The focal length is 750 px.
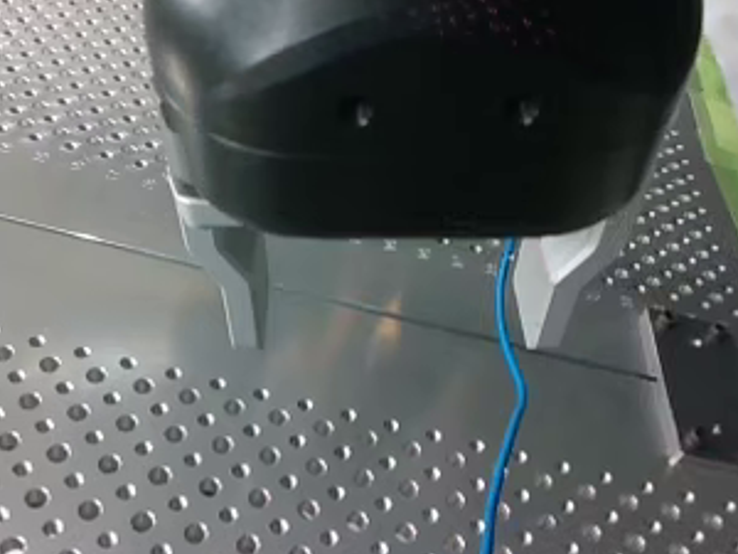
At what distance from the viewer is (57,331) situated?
0.328 m

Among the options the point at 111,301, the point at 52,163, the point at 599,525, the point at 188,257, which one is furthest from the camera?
the point at 52,163

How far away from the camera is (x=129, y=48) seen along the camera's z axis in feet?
1.676

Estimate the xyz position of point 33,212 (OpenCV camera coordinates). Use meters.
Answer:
(-0.171, -0.033, 0.376)

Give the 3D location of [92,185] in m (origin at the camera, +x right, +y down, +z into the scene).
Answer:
(-0.150, -0.049, 0.402)

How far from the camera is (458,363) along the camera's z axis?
372 mm

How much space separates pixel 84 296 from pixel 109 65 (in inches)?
8.28

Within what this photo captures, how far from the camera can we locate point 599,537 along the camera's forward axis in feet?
1.043

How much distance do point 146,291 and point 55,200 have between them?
0.080 meters

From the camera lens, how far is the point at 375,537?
0.961ft

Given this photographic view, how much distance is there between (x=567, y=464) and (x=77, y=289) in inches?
9.48

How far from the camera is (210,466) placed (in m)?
0.298

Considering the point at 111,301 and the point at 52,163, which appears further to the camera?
the point at 52,163

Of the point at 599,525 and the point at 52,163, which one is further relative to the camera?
the point at 52,163

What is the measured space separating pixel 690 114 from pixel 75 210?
49.6 cm

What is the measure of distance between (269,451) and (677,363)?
0.745 ft

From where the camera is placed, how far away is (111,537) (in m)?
0.268

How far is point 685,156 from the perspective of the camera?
1.903 ft

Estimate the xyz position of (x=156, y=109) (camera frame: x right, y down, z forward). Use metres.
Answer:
(-0.133, -0.105, 0.466)

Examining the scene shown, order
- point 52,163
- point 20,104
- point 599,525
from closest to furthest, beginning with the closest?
point 599,525 → point 52,163 → point 20,104

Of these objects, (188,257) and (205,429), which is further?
(188,257)

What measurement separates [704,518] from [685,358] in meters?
0.097

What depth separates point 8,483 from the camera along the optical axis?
0.273 meters
